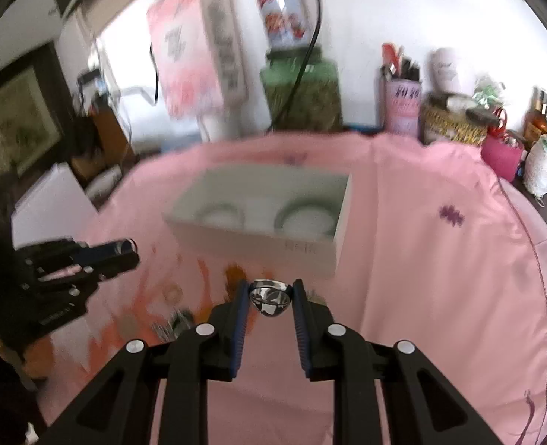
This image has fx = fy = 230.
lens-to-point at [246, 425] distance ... 11.1 centimeters
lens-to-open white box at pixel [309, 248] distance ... 17.5 centimeters
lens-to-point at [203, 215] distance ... 28.7 centimeters
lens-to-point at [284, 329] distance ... 16.5 centimeters
